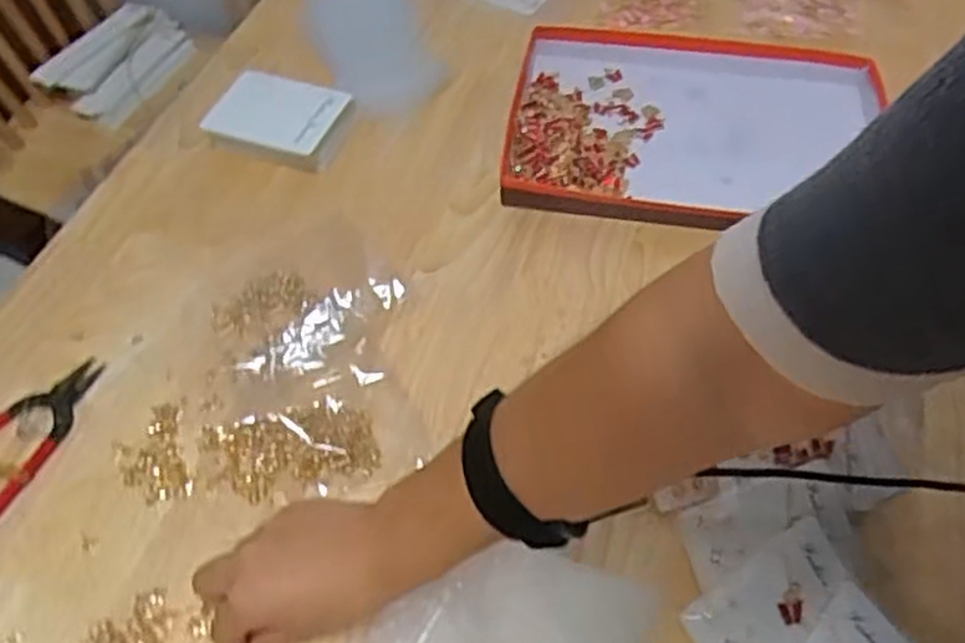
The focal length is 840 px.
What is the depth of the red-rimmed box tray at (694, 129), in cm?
76.8
